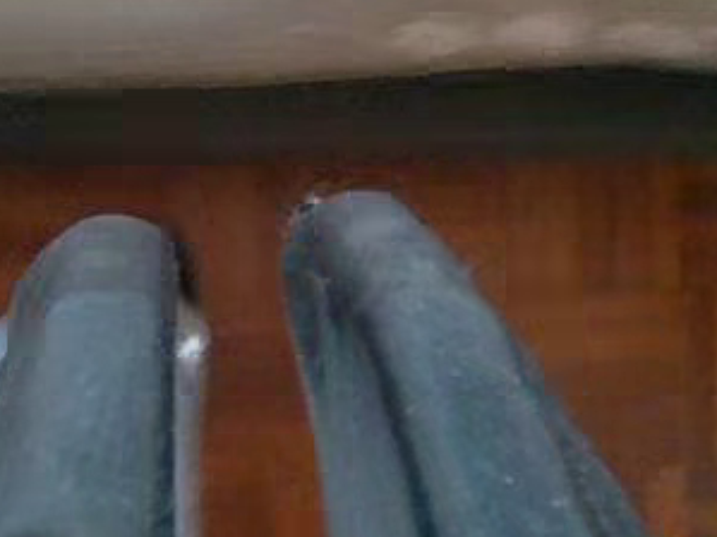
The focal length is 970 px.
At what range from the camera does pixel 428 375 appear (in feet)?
0.22

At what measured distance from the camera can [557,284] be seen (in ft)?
2.44

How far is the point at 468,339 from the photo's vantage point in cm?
7.1

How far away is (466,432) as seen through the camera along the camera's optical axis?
2.53 inches

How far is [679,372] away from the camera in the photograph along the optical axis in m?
0.79

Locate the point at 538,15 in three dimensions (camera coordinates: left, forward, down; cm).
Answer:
(-5.2, 29.4, -7.5)

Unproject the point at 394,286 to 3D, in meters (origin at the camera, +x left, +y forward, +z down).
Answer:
(-0.002, 0.076, 0.001)

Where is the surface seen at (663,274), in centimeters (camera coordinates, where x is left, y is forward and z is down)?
(-22.0, 75.9, 0.3)

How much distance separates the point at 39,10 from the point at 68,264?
0.671ft

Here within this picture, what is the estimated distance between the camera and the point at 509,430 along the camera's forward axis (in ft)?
0.21

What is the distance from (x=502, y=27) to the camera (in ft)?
0.98

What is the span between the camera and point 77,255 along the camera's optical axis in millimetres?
81

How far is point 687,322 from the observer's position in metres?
0.77
